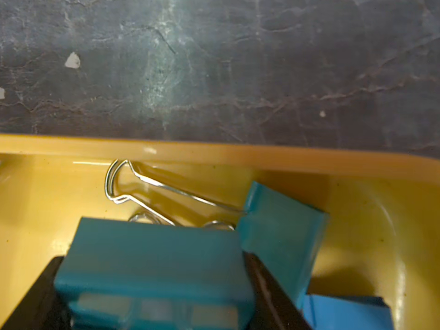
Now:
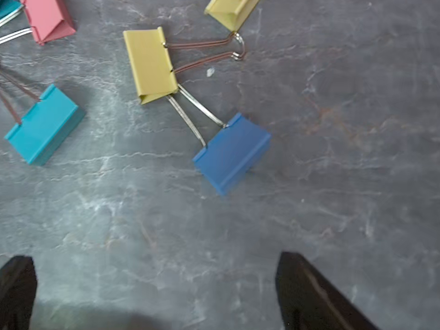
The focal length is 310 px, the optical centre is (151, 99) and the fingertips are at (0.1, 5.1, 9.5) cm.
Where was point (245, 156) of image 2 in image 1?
out of view
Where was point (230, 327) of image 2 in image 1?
out of view
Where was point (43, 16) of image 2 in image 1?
out of view
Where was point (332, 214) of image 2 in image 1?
out of view
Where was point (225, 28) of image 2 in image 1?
out of view
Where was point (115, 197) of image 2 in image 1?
out of view
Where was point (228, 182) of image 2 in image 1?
out of view
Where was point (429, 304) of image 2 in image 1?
out of view
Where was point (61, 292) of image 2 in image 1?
[207, 29]
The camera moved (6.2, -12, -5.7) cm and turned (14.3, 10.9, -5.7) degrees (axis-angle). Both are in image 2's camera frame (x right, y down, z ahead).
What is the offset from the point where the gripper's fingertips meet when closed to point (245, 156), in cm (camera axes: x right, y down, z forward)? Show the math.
Match in image 1: out of view, so can't triangulate
Depth ≈ 21.5 cm
Right of the camera ≈ 6.6 cm
Down from the camera ≈ 3.7 cm
From the fingertips = (right, down, depth) - fingertips = (6.6, 3.7, 21.5) - (0.1, 5.1, 9.5) = (6.5, -1.4, 12.0) cm
Between the fingers? no
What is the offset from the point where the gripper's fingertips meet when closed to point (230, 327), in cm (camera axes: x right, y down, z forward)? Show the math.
Match in image 1: out of view, so can't triangulate
Depth ≈ 21.3 cm
Right of the camera ≈ 5.5 cm
Down from the camera ≈ 14.7 cm
From the fingertips = (right, down, depth) - fingertips = (5.5, 14.7, 21.3) - (0.1, 5.1, 9.5) = (5.4, 9.6, 11.8) cm
Between the fingers? no
